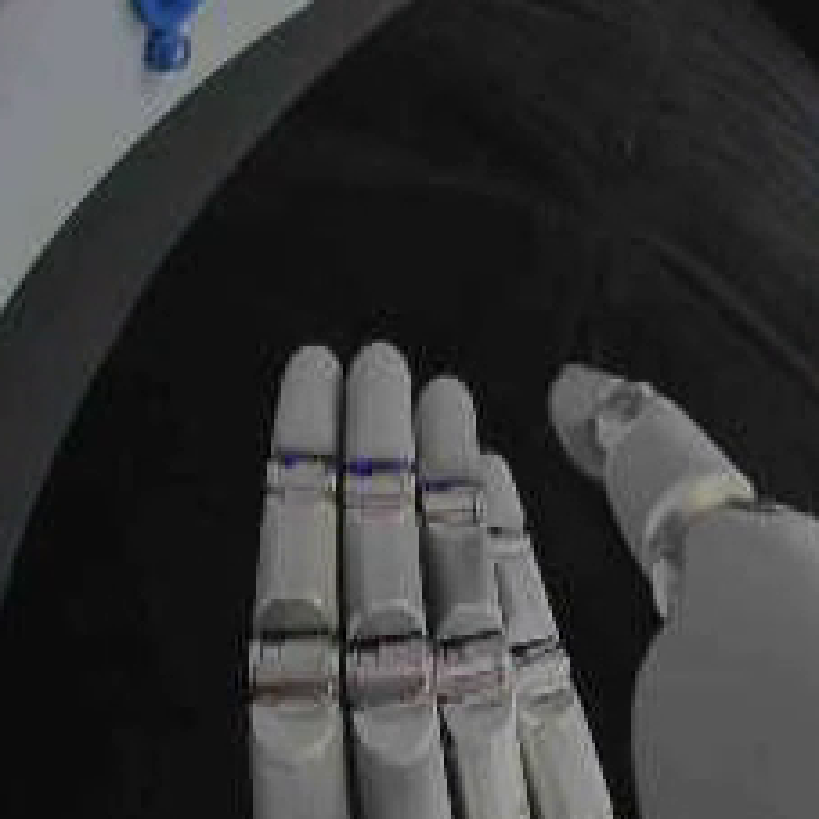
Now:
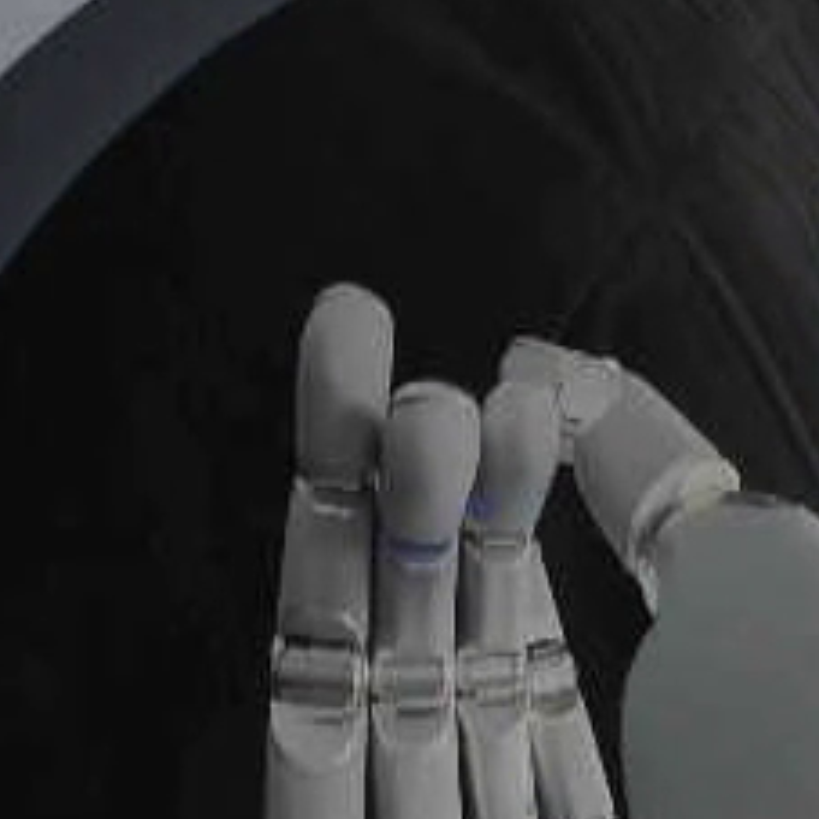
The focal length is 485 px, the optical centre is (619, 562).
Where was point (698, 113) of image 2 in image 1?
[630, 119]
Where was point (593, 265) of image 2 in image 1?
[571, 307]
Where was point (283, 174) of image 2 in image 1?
[256, 348]
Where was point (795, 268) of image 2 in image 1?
[767, 225]
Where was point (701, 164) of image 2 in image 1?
[648, 166]
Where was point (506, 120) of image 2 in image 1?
[451, 208]
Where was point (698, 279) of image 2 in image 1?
[676, 277]
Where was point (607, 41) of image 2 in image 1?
[525, 91]
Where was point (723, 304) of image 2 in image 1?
[707, 290]
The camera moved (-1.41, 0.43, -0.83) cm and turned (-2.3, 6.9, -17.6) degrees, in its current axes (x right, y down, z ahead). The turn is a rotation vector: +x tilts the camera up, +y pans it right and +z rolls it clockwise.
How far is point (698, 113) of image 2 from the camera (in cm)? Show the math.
Match in image 1: (630, 119)
Lens distortion: too large to triangulate
Depth ≈ 91.7 cm
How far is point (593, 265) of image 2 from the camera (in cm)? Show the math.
Match in image 1: (571, 307)
Lens distortion: too large to triangulate
Depth ≈ 73.0 cm
